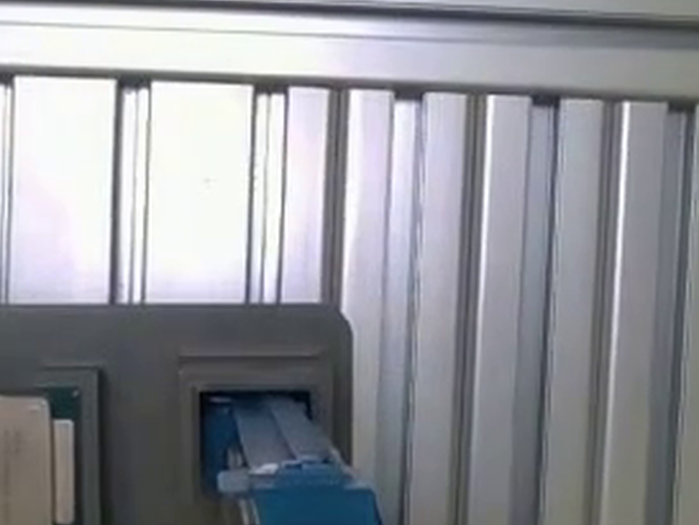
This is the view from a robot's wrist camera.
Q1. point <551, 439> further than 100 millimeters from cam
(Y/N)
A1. Y

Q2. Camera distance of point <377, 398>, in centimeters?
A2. 29.4

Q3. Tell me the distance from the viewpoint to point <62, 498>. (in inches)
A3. 10.4

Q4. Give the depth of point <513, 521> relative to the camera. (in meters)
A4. 0.299

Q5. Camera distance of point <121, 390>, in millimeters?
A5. 276

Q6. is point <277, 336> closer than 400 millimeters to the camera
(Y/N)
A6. Y

